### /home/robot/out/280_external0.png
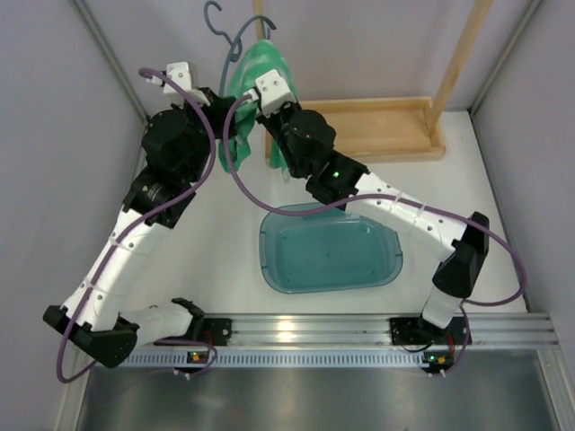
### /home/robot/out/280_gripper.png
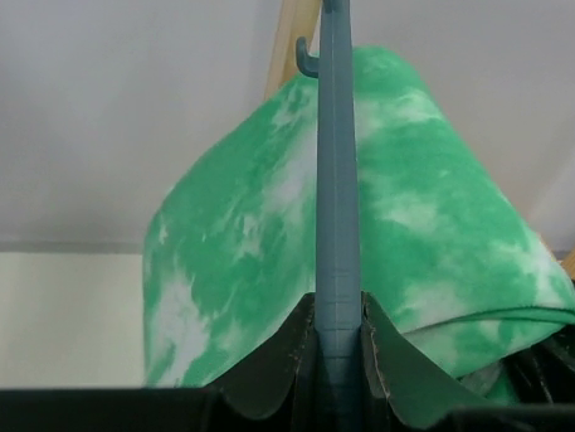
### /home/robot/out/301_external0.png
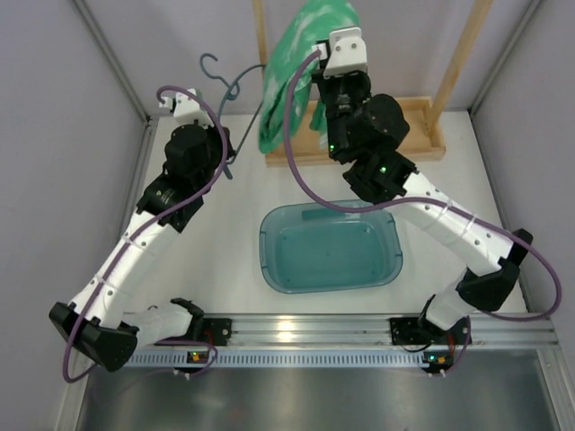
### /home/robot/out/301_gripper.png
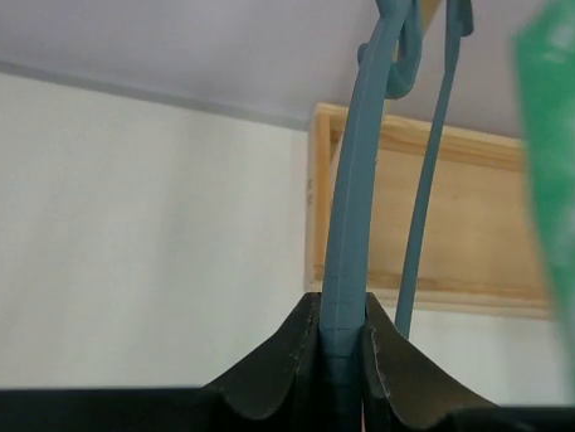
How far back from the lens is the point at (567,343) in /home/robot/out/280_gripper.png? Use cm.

around 15.0 cm

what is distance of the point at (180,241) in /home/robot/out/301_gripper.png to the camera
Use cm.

around 53.5 cm

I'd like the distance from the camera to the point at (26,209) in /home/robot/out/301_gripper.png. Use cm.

around 52.5 cm

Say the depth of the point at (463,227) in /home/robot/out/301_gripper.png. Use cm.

around 60.5 cm

